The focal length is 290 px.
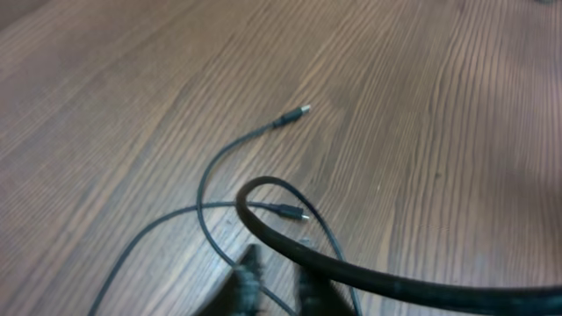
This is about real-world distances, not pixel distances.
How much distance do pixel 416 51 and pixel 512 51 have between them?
6.47 inches

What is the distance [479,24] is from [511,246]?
37.4 cm

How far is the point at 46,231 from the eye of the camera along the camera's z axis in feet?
0.852

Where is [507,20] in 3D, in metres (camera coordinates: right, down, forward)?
(0.387, -0.236, 0.484)

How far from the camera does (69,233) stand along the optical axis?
10.26 inches

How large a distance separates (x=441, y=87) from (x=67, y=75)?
486 millimetres

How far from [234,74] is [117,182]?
188 millimetres

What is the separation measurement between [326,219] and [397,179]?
0.097 m

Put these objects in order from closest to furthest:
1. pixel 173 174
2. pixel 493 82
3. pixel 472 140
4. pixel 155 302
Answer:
pixel 155 302 → pixel 173 174 → pixel 472 140 → pixel 493 82

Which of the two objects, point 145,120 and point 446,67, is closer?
point 145,120

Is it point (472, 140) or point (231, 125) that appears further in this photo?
point (472, 140)

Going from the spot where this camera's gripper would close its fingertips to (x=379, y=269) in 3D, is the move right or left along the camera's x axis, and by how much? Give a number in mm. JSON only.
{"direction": "right", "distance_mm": 94}

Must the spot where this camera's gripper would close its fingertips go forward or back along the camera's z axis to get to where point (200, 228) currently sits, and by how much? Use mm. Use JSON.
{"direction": "forward", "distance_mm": 179}

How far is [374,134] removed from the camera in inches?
13.57

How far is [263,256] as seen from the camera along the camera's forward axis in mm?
267

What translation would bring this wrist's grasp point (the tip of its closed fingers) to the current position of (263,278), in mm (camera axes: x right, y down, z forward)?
(-15, 75, 163)

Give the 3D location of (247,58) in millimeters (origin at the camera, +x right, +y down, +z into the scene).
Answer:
(-47, -135, 386)

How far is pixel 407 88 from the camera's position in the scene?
387 millimetres

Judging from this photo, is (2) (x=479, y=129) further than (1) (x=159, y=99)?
Yes

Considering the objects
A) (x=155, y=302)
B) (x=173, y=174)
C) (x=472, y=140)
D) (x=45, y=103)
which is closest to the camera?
(x=155, y=302)

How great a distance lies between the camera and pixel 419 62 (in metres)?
0.413

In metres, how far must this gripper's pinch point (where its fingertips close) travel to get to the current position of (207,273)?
0.186

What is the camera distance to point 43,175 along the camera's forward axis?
0.284m

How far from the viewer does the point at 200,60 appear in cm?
37.6

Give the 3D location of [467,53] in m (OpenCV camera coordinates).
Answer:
(0.284, -0.160, 0.432)

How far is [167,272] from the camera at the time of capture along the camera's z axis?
9.95 inches

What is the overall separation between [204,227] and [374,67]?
31.0 centimetres
